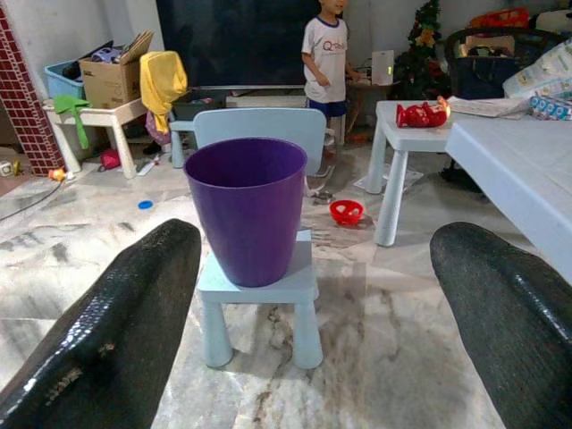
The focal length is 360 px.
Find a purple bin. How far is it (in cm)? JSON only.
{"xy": [251, 172], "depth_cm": 98.8}
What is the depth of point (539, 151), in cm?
46.4
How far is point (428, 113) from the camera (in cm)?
135.8
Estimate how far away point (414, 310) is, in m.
1.218
